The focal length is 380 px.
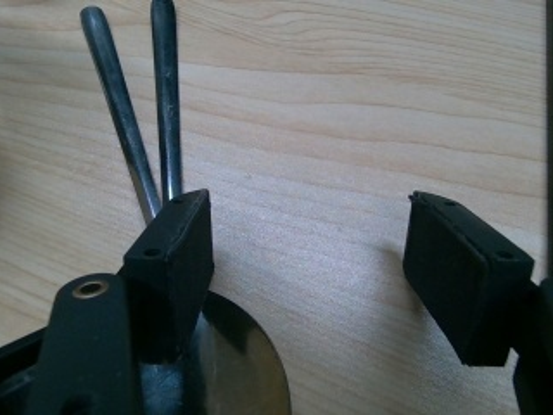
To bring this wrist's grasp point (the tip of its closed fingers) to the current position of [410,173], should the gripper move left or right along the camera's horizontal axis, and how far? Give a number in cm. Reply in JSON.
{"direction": "right", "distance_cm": 3.4}

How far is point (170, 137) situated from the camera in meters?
0.129

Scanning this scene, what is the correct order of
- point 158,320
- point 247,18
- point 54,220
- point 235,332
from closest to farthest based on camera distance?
point 158,320, point 235,332, point 54,220, point 247,18

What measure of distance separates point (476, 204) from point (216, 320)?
0.283 feet

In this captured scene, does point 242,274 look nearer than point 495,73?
Yes

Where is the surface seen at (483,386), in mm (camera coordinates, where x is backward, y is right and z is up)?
(-92, 51, -44)

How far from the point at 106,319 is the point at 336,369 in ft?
0.197

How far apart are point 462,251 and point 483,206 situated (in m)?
0.057

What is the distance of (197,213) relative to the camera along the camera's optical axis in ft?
0.274

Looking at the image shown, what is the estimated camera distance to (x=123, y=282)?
0.065 metres

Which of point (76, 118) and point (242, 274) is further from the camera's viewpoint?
point (76, 118)

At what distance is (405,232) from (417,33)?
95 millimetres

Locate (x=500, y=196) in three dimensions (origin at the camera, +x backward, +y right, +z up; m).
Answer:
(-0.119, 0.071, 0.004)

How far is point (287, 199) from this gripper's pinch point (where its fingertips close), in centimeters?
1.2

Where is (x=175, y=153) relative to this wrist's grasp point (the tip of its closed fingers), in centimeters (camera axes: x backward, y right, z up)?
(-1.4, -4.4, 2.5)

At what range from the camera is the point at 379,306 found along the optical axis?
3.99 inches

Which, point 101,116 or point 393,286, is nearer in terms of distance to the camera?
point 393,286

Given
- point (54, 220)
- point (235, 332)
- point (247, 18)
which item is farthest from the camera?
point (247, 18)

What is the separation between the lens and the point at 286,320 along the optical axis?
0.327ft

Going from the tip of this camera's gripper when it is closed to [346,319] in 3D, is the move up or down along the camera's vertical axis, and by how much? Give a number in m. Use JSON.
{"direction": "down", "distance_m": 0.023}

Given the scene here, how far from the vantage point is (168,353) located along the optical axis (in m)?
0.070

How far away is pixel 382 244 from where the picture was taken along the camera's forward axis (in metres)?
0.110

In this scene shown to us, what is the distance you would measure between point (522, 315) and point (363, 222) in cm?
5.5

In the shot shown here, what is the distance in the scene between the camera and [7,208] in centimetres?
11.6

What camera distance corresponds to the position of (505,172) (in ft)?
0.404

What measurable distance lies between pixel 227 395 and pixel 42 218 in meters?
0.079

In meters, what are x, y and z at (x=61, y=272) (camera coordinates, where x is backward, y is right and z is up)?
(-0.106, -0.061, -0.018)
